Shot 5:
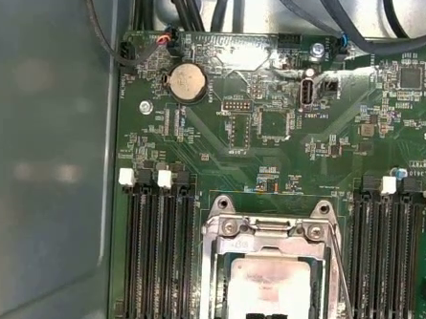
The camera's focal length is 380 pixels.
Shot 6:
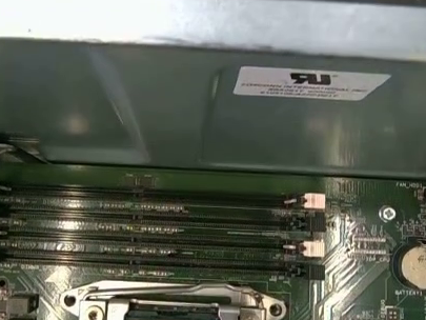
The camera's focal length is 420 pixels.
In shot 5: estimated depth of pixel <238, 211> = 0.210 m.
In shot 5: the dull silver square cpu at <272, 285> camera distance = 0.197 m.
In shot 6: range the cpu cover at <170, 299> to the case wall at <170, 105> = 0.107 m.
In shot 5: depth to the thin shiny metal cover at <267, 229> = 0.201 m.
